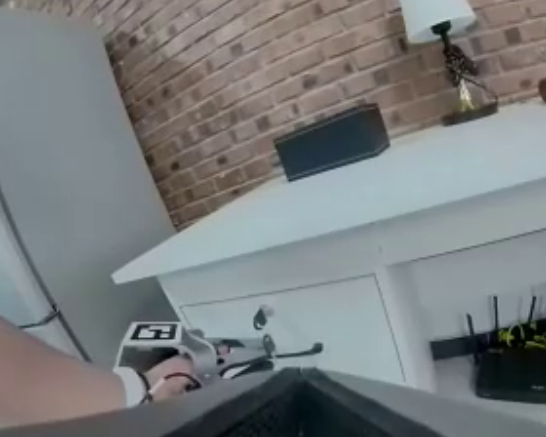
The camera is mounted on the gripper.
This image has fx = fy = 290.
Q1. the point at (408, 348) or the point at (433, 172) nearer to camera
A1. point at (433, 172)

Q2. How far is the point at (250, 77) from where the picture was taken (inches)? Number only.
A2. 32.6

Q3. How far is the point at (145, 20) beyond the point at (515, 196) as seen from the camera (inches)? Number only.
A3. 26.2

